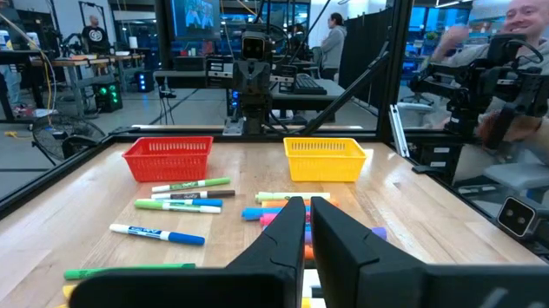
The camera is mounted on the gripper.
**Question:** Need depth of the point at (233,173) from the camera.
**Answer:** About 22.3in.

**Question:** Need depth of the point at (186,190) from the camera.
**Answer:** About 19.6in.

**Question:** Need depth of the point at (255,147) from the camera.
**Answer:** About 28.1in.

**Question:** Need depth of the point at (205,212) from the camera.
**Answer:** About 17.0in.

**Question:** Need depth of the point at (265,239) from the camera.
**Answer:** About 2.7in.

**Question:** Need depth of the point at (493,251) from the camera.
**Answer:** About 14.1in.

